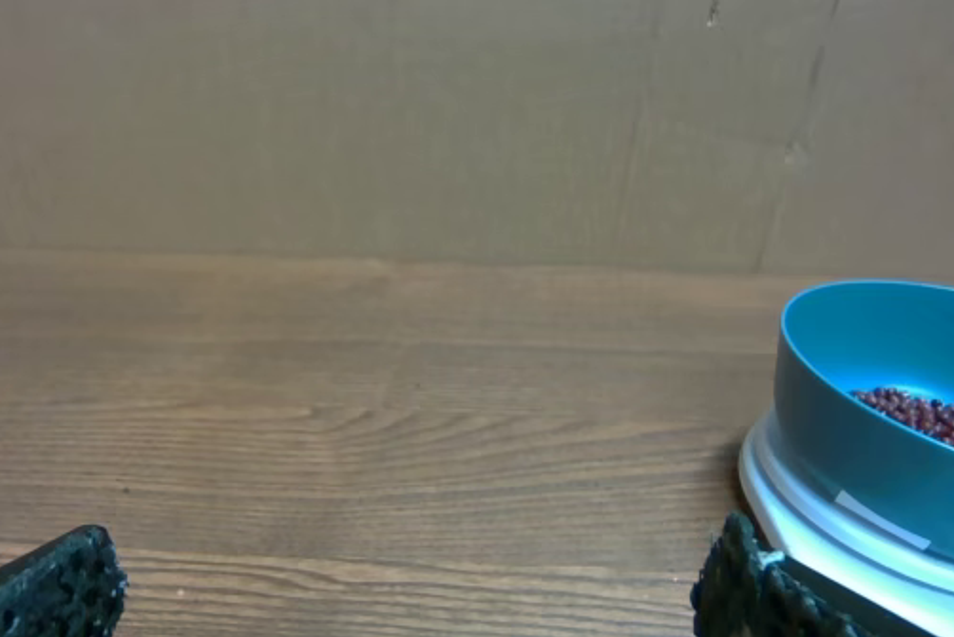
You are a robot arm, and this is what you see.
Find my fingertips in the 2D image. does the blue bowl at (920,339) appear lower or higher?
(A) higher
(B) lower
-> (A)
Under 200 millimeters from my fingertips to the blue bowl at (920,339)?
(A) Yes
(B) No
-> (B)
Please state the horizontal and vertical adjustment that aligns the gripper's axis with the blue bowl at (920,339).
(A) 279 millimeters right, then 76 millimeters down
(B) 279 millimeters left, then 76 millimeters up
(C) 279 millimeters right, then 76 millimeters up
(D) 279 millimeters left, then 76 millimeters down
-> (A)
